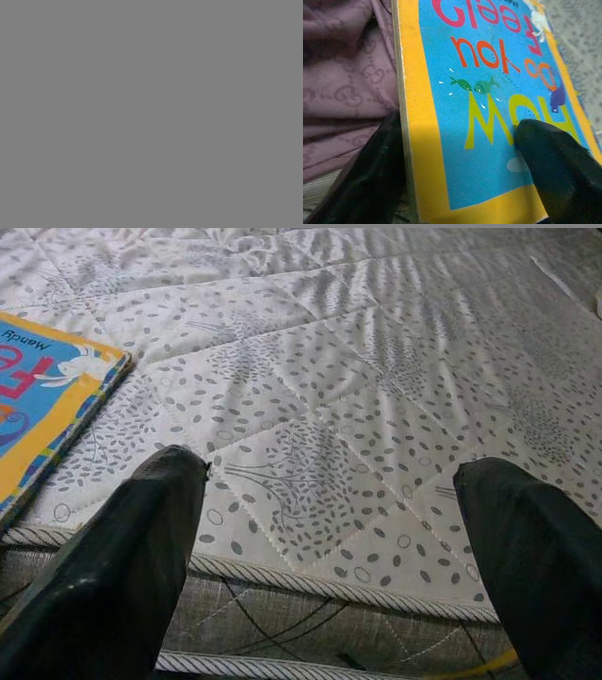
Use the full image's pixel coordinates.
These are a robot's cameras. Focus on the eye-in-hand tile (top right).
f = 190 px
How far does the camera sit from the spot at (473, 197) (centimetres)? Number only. 7.9
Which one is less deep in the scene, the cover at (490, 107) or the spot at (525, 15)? cover at (490, 107)
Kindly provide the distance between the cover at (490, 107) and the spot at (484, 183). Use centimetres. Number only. 3.8
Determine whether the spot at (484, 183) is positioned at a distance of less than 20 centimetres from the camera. Yep.
